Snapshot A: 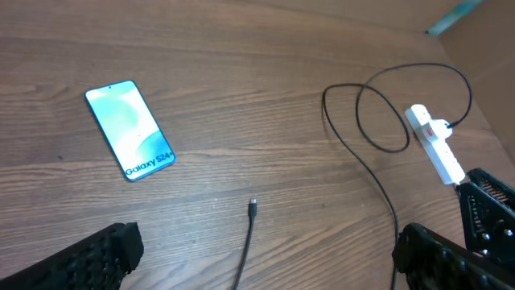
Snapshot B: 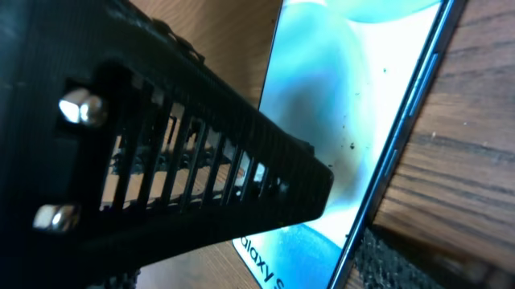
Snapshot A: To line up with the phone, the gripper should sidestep left.
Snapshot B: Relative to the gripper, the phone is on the right.
